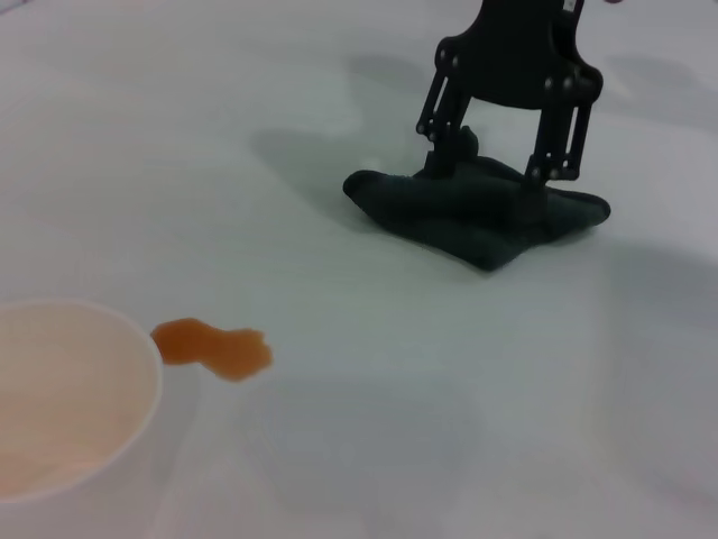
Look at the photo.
the rag seen at (x=477, y=215) observed depth (cm):
39.3
the point at (x=209, y=262) observed depth (cm):
36.3
the point at (x=570, y=30) observed depth (cm):
33.0
